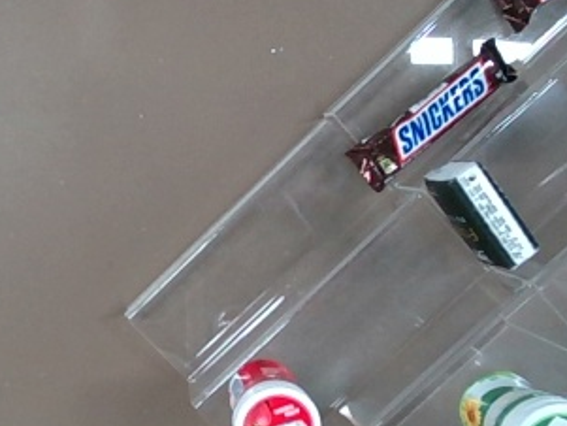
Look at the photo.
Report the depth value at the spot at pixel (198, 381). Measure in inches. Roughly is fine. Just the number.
23
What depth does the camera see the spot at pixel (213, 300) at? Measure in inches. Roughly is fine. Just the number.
24
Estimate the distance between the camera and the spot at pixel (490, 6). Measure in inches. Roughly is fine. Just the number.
25
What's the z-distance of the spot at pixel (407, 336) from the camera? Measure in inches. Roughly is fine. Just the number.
25
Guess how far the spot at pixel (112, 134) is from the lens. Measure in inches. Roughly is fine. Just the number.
23
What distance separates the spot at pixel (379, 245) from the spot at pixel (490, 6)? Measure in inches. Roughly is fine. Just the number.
8
